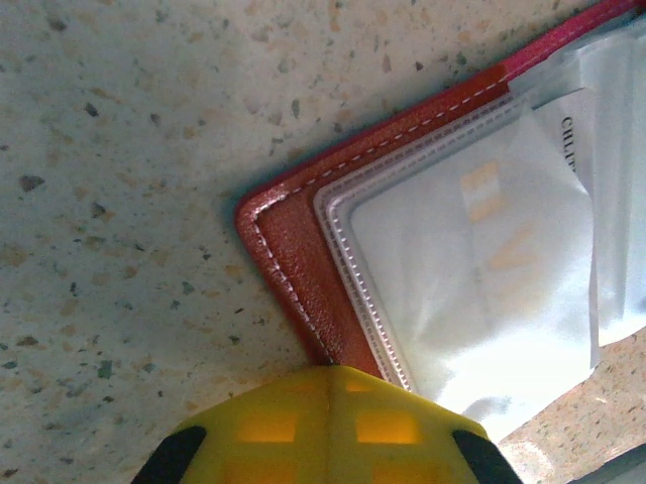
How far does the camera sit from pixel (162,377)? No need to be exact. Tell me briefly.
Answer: The camera is separated from pixel (162,377) by 8 cm.
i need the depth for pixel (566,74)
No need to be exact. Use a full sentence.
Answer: As far as I can tell, pixel (566,74) is 8 cm from the camera.
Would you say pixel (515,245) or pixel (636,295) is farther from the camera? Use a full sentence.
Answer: Between pixel (515,245) and pixel (636,295), the greater distance from the camera belongs to pixel (636,295).
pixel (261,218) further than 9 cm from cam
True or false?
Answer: False.
